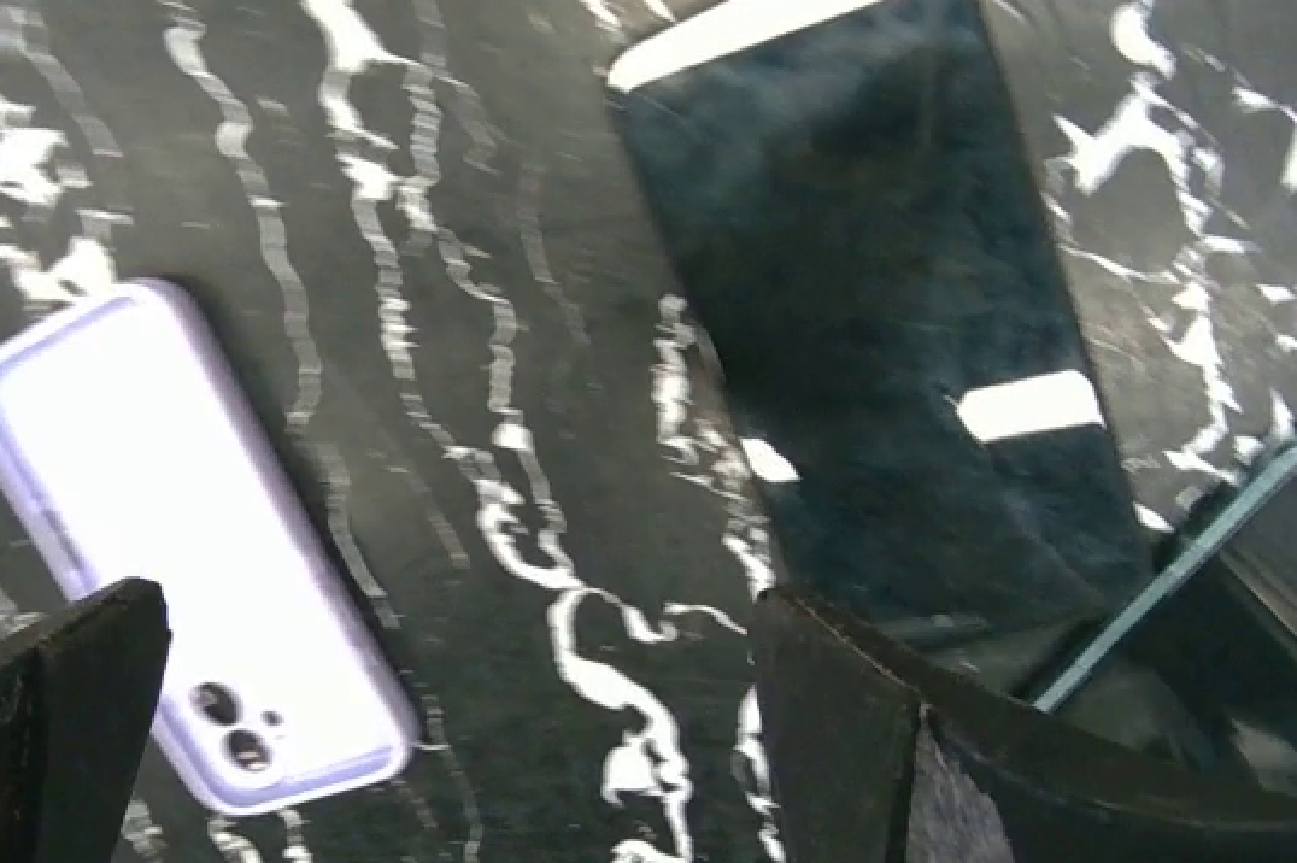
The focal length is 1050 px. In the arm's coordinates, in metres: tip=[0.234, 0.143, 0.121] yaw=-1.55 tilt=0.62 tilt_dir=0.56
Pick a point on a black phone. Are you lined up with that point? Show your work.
Black phone: pixel (816, 100)
Spot straight below the gripper: (623, 408)
Gap right in the image ~ 0.036 m
Gap up in the image ~ 0.068 m
Image right, in the arm's axes = (cos(yaw), sin(yaw)) = (cos(-1.55), sin(-1.55)) = (0.021, -1.000)
Image up, in the arm's axes = (-sin(yaw), cos(yaw)) = (1.000, 0.021)
Move = gap right * image right + gap up * image up = 0.036 * (0.021, -1.000) + 0.068 * (1.000, 0.021) = (0.069, -0.035) m
Target = tip + move = (0.234, 0.143) + (0.069, -0.035) = (0.303, 0.108) m
Distance to move = sqrt(0.069**2 + (-0.035)**2) = 0.077 m
Lined up (within 0.02 m)? 0.077 >= 0.02, so no
